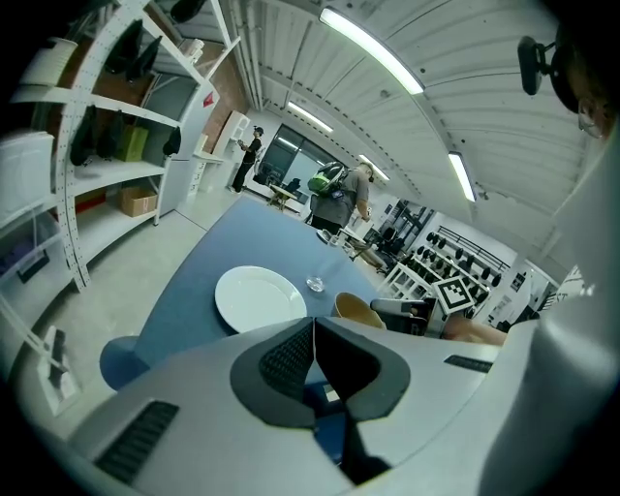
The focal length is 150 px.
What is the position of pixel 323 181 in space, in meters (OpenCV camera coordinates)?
(0.118, -0.607, 1.341)

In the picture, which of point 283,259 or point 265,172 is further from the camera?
point 265,172

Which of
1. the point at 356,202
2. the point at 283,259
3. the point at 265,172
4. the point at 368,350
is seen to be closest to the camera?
the point at 368,350

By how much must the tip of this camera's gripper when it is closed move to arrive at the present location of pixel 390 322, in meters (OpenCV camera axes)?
(0.141, 0.092, 0.124)

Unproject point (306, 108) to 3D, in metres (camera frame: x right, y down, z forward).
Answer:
(-0.104, -3.384, 2.864)

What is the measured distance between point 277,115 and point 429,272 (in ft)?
19.11

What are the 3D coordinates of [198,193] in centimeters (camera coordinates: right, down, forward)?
(-204.4, -93.2, 219.0)

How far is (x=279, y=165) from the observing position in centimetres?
429.2

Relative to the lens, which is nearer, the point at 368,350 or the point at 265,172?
the point at 368,350

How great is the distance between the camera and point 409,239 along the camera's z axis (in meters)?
5.12

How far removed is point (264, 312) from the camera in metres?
0.21

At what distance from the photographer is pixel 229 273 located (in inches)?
8.77

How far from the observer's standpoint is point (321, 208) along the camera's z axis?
1493 millimetres

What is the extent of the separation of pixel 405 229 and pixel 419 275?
2817 mm

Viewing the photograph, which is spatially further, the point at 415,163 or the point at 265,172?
the point at 265,172

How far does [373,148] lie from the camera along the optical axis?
297.2cm

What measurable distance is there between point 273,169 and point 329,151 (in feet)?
6.32

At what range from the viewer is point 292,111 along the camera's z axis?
3398 millimetres

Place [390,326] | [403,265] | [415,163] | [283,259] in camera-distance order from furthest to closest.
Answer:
[415,163]
[403,265]
[283,259]
[390,326]

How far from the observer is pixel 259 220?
543mm

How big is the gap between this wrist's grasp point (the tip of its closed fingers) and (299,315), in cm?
14.3

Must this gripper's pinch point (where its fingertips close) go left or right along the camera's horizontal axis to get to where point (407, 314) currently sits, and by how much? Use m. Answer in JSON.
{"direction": "right", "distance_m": 0.157}

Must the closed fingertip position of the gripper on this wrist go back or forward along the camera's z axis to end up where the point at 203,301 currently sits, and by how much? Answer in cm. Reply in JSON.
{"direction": "forward", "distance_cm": 5.9}

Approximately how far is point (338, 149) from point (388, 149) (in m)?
1.95

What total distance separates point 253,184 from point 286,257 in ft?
15.36

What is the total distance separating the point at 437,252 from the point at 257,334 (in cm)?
390.8

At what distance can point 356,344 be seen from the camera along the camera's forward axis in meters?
0.07
